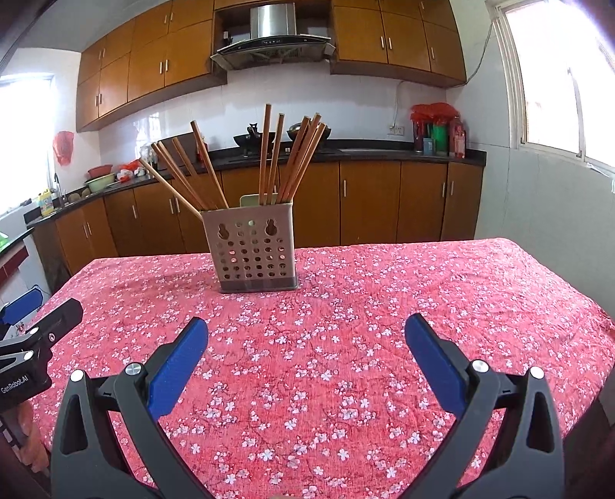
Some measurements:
Hey, which is nearer the camera, the spot at (264, 278) or the spot at (398, 338)?

spot at (398, 338)

What's the distance from my viewpoint to the spot at (314, 241), in metres? Digits only.

1.66

Judge whether the spot at (154, 81) lies more than 0.5 meters away from the camera. Answer yes or no.

yes

Where along the depth axis is the spot at (438, 272), counting from the camera, in metres? Digits only.

0.40

Does the spot at (371, 50) appear deeper in the image than the spot at (218, 90)? Answer yes or no.

no

